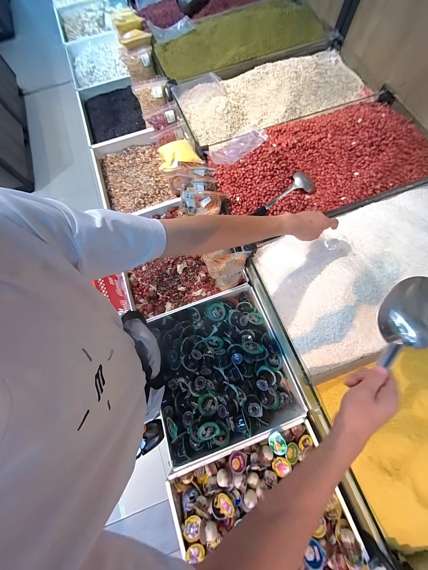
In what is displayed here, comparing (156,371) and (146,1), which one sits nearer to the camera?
(156,371)

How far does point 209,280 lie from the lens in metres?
0.73

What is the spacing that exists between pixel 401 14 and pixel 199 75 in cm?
70.1

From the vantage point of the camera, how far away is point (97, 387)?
0.841 feet

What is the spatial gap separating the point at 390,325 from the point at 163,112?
1.02 meters

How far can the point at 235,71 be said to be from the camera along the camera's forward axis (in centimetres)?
83.2

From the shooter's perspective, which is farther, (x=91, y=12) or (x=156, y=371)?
(x=91, y=12)

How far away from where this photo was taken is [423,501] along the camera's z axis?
39.2 cm

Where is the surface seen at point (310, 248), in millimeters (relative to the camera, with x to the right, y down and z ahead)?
(275, -103, 568)

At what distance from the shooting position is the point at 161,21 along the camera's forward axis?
3.154 ft

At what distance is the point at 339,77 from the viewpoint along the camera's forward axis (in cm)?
77.0

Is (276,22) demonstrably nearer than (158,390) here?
No

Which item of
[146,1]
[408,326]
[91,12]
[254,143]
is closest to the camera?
[408,326]

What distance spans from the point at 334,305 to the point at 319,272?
0.290 feet

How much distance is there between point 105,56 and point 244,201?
1281 millimetres

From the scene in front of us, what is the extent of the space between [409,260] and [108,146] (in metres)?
1.18

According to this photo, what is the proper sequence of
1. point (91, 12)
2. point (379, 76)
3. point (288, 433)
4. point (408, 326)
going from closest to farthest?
point (408, 326) → point (288, 433) → point (379, 76) → point (91, 12)

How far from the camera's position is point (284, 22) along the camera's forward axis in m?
0.83

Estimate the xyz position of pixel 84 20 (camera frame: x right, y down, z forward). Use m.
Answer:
(-0.776, -1.590, 1.198)

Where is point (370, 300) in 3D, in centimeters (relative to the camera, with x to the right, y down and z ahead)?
(39.4, 4.0, 50.3)

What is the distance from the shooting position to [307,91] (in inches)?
29.37

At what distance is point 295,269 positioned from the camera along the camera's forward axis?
0.56 meters

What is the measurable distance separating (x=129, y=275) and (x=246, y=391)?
54.8 cm
